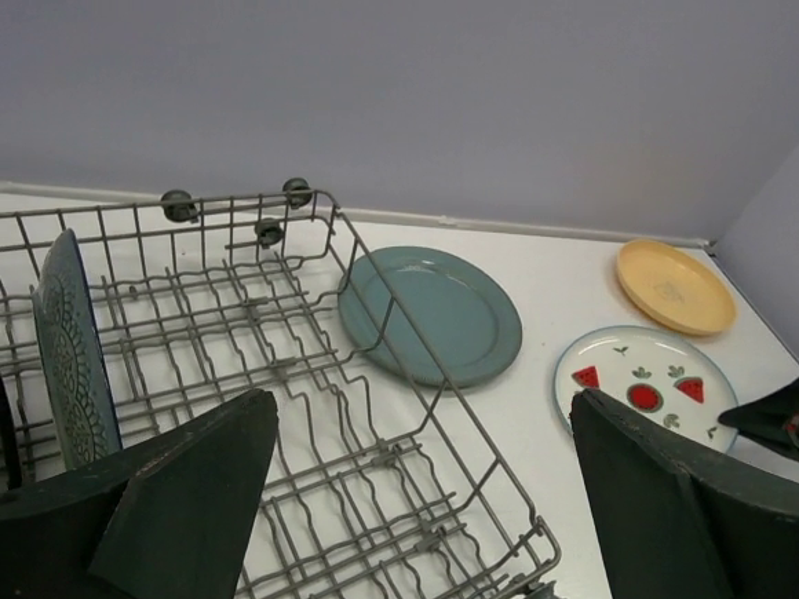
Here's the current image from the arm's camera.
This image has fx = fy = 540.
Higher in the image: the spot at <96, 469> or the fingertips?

The fingertips.

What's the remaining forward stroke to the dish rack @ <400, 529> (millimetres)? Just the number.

78

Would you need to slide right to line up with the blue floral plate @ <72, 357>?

No.

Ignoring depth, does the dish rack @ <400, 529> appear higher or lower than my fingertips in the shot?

Lower.

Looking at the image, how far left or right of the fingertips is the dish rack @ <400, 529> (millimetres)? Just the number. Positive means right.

-31

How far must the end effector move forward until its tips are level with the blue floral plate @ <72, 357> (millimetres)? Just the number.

73

